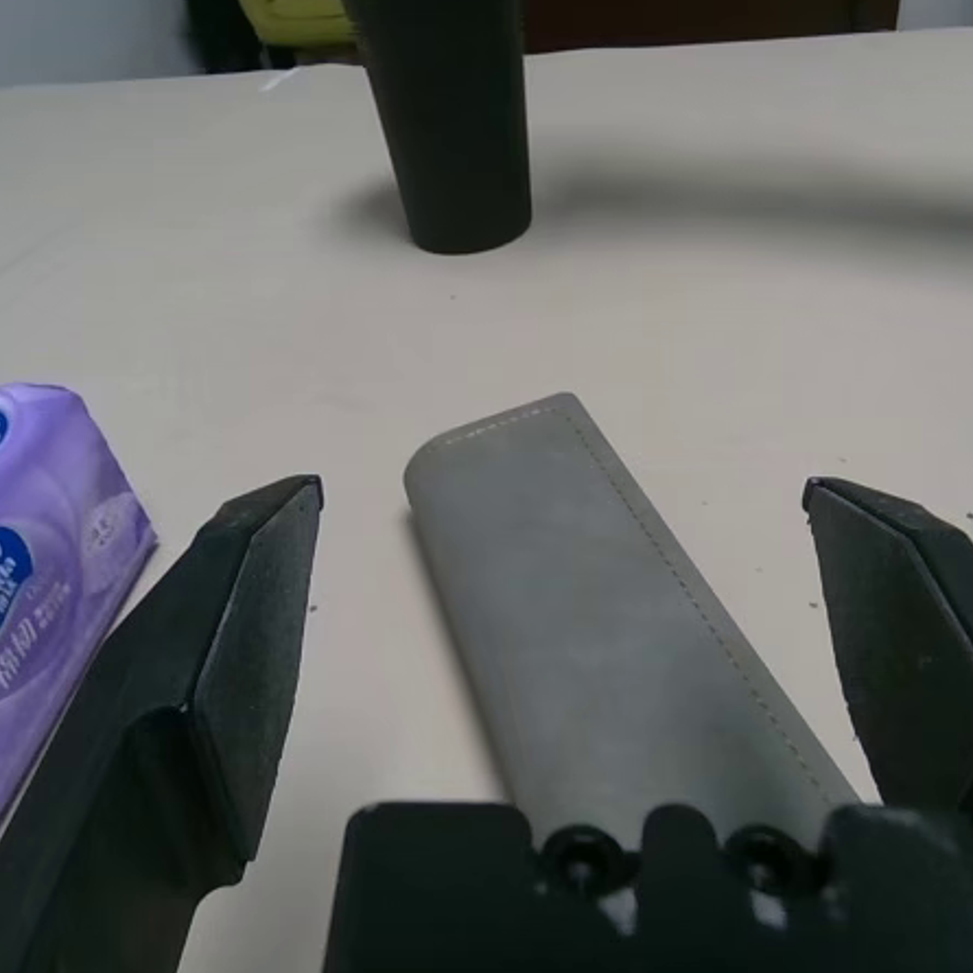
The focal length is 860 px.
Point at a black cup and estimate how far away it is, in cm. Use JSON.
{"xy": [438, 14], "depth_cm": 33.7}
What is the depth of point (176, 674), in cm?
8.0
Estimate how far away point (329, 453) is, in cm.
30.1
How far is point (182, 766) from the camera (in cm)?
7.9
